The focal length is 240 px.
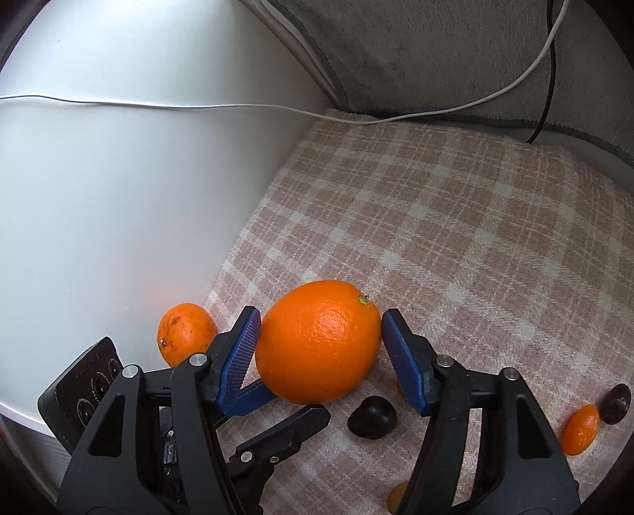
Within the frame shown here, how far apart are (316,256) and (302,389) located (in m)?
0.099

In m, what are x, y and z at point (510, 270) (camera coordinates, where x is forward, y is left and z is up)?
(0.102, -0.104, -0.011)

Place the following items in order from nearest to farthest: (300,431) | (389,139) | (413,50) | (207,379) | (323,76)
(207,379)
(300,431)
(413,50)
(389,139)
(323,76)

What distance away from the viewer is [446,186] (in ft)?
0.468

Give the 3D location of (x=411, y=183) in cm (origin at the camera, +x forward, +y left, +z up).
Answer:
(15.9, -6.5, 4.8)

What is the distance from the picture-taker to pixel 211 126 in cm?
19.1

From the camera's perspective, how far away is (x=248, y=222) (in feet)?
0.805

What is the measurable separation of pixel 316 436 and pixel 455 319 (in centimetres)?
11.1

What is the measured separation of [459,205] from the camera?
13.3cm

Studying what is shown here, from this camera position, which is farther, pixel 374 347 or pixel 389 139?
pixel 389 139

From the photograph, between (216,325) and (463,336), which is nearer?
(463,336)

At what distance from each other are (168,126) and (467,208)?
241mm

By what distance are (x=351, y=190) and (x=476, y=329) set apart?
134 mm

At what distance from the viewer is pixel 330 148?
8.71 inches

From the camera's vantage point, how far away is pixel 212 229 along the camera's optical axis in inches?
9.17

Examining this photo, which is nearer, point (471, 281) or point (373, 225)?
point (471, 281)

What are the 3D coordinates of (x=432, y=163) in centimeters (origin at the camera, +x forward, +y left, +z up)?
(15.5, -8.2, 6.3)

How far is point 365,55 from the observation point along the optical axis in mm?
159

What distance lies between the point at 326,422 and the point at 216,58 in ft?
0.957

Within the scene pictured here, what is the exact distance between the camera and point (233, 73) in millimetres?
178

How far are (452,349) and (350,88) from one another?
9.76 inches

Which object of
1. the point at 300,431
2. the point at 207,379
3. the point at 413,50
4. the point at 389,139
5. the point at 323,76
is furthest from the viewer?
the point at 323,76

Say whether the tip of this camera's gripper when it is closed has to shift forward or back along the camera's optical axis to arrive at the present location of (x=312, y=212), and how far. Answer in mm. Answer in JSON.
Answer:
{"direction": "forward", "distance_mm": 72}

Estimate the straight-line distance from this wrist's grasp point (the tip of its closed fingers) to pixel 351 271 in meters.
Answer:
0.043

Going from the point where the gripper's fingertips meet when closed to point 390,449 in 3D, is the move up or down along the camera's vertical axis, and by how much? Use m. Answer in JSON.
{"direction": "down", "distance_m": 0.075}

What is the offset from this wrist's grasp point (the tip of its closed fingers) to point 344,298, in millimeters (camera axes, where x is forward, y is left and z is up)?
(-13, -11, 13)

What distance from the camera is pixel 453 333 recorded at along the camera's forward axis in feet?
0.359
